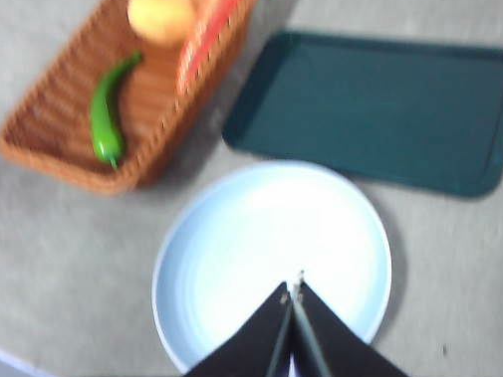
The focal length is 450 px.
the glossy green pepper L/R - left
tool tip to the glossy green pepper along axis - 13.1 in
